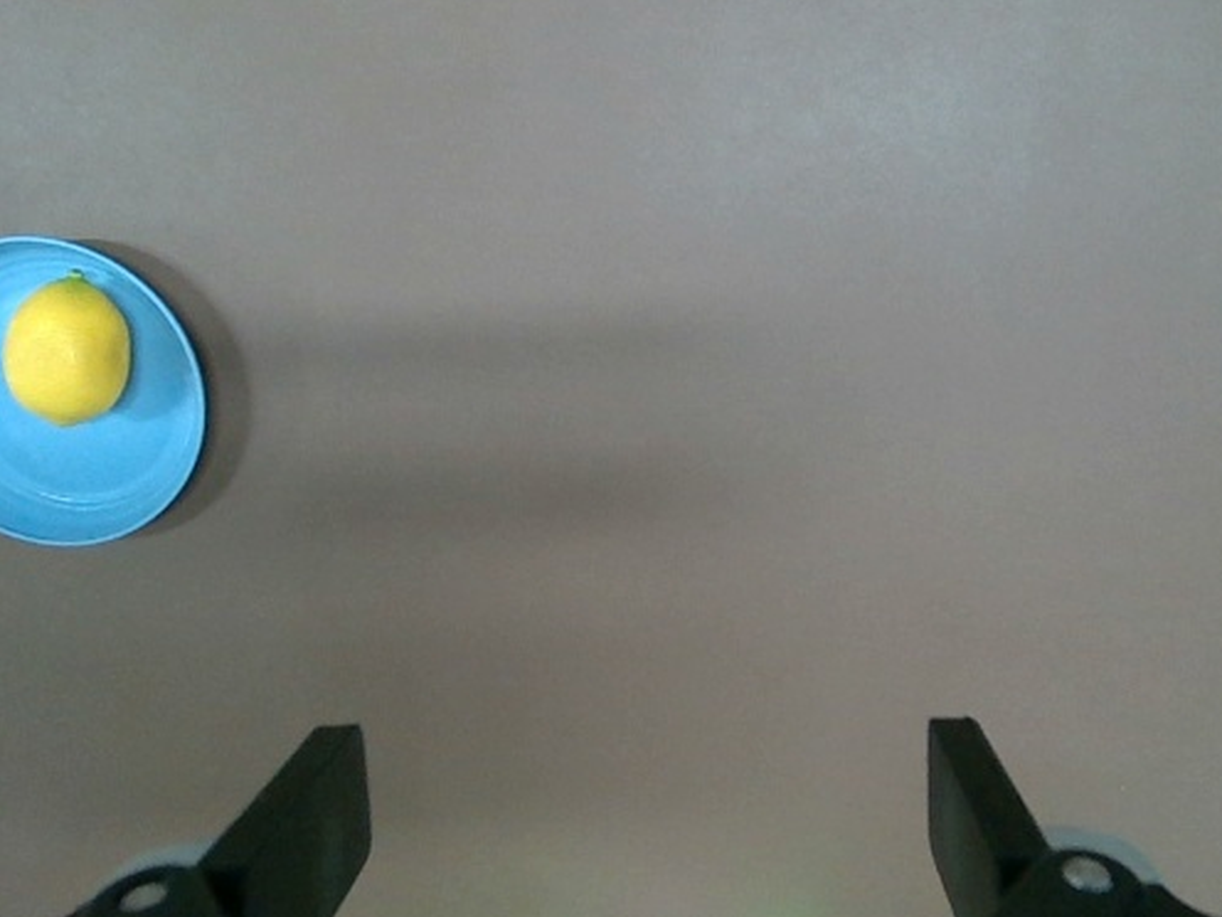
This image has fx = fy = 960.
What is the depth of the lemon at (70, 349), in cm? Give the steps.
Real size ≈ 7.6 cm
Opposite edges: (19, 401), (115, 305)
Size in pixels = √((115 - 19)² + (401 - 305)²) = 136 px
Distance from the camera = focal length × real size / size in pixels = 960 × 7.6 / 136 = 53.6 cm
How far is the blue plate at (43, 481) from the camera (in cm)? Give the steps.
Real size ≈ 19.4 cm
Opposite edges: (62, 242), (62, 543)
Size in pixels = 543 - 242 = 301 px
Distance from the camera = focal length × real size / size in pixels = 960 × 19.4 / 301 = 61.9 cm
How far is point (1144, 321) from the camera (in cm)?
59.2
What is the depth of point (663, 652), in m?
0.641
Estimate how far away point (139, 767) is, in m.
0.666
